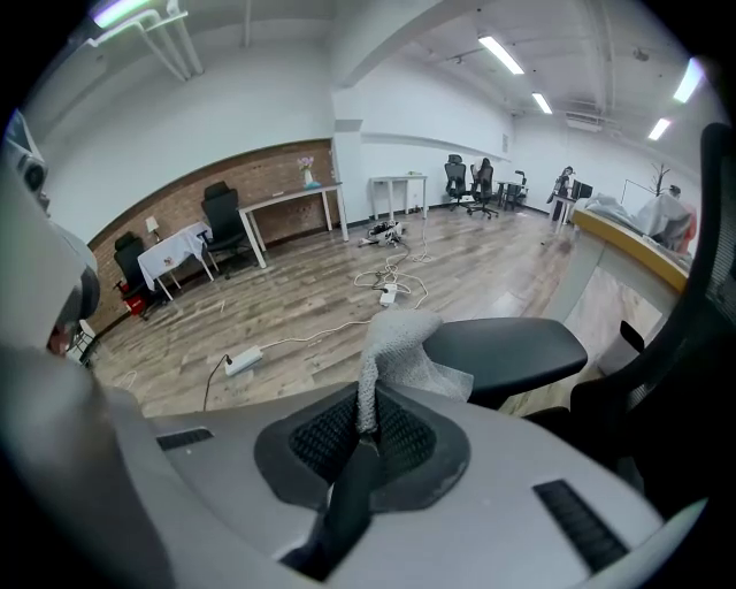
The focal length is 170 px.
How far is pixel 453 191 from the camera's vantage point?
3196 millimetres

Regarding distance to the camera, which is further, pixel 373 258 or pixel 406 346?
pixel 373 258

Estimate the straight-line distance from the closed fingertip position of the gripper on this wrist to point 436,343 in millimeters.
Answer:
88

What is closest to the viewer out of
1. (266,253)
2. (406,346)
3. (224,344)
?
(406,346)

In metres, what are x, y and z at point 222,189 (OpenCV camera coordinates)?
(-1.889, -1.403, 1.628)

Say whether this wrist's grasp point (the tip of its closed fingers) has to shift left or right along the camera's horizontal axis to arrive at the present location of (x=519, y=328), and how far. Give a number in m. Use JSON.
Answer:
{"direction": "right", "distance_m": 0.175}

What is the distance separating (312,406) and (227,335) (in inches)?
57.42

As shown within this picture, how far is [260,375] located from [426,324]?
102.2 cm

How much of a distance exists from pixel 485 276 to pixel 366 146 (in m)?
2.606

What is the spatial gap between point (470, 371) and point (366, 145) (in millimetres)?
3241

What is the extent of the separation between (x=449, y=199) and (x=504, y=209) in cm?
163.5

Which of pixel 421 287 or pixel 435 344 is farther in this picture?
pixel 421 287

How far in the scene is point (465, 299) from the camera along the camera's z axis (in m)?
1.137

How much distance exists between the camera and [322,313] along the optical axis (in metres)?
1.178

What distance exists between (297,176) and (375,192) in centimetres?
130.4

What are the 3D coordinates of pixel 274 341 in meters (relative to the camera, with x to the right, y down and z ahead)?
(-0.603, 0.275, 1.012)

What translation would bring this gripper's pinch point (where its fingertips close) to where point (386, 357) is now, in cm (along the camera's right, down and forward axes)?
(1.8, -1.5, 0.1)

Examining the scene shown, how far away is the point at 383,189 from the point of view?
276.1 centimetres

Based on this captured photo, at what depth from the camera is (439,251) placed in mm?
1779

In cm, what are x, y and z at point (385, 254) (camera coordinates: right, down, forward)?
(17.9, -45.9, 181.5)

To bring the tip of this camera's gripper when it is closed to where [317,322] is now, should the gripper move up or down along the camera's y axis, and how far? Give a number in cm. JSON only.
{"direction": "down", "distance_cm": 11.0}

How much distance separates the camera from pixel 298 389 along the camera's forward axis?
754 mm

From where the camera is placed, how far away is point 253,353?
2.960 ft

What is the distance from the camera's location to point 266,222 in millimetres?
2255

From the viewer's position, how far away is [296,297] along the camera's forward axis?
4.460 ft

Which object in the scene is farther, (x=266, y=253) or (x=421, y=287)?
(x=266, y=253)

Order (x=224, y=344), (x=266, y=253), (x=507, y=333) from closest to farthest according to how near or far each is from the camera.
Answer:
(x=507, y=333) → (x=224, y=344) → (x=266, y=253)
